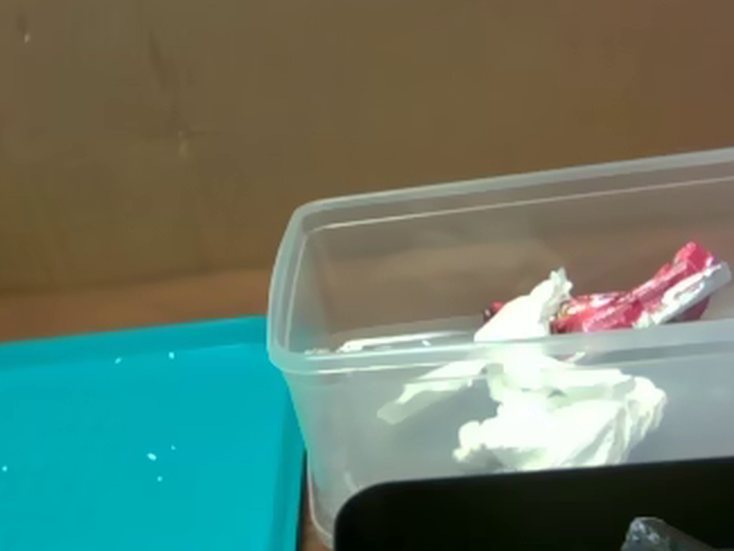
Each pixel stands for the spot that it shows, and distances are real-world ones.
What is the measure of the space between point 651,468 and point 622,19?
14.50 inches

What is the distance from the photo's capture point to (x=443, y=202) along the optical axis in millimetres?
449

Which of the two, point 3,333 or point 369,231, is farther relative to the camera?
point 3,333

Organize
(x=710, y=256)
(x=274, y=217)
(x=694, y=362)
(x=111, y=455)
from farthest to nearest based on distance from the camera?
(x=274, y=217) → (x=710, y=256) → (x=111, y=455) → (x=694, y=362)

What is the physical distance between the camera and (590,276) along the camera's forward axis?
1.553 feet

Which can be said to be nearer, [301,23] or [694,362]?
[694,362]

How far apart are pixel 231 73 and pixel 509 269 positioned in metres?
0.267

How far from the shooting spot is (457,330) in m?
0.481

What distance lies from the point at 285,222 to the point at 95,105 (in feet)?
0.606

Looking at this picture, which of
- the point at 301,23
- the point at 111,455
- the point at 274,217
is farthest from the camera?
the point at 274,217

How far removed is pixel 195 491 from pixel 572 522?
186 mm

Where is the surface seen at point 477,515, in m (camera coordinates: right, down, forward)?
(0.045, 0.101, 0.315)

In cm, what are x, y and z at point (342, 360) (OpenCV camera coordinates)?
(-1.1, 3.3, 29.1)

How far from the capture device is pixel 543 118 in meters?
0.591

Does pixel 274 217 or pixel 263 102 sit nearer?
pixel 263 102

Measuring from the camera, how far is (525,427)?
339 mm

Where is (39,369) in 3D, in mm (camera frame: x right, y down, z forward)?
(-241, 69, 511)

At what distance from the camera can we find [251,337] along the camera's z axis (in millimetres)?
509

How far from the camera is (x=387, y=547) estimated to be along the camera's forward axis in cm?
31.8

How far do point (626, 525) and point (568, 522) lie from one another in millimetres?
23

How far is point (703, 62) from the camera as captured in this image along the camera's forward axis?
22.65 inches

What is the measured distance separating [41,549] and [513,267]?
1.030ft

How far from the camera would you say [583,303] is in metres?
0.458
